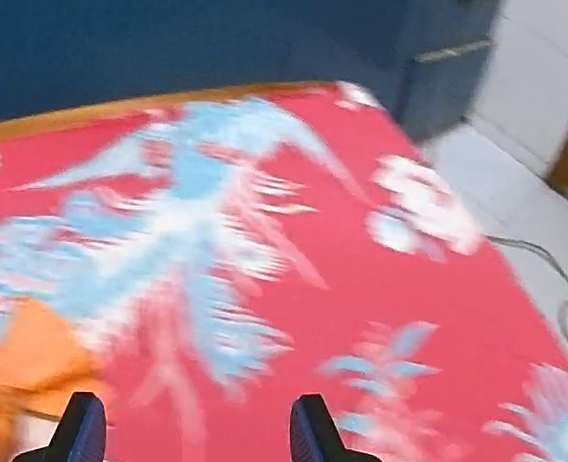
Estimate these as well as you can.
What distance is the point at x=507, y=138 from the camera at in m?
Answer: 1.385 m.
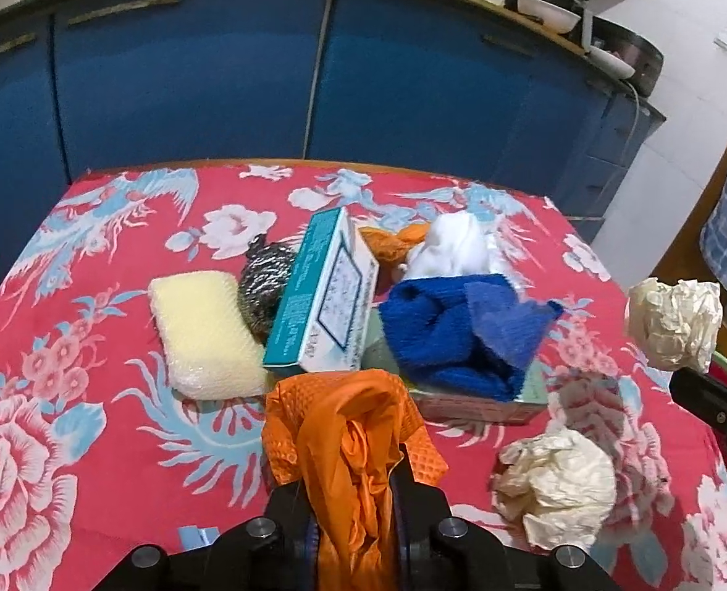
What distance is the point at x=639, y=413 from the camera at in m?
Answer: 0.212 m.
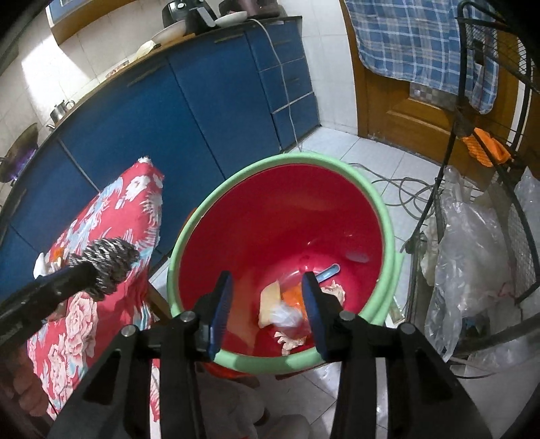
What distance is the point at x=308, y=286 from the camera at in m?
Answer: 0.104 m.
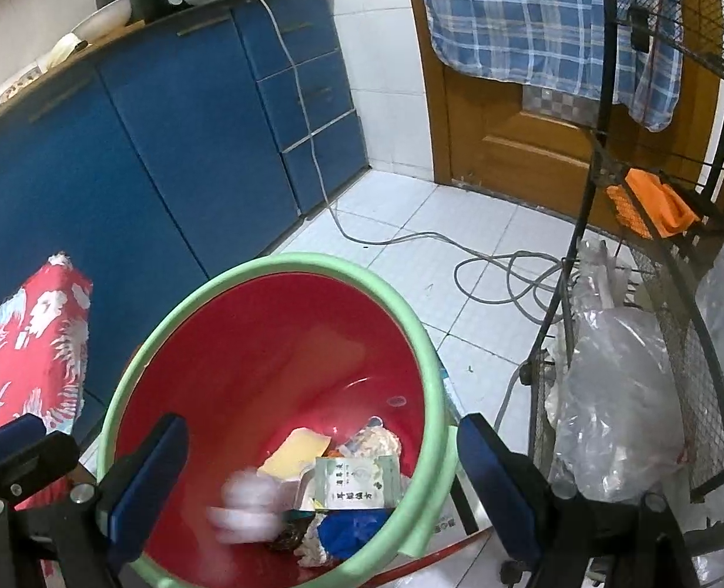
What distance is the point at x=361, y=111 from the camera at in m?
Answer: 1.197 m.
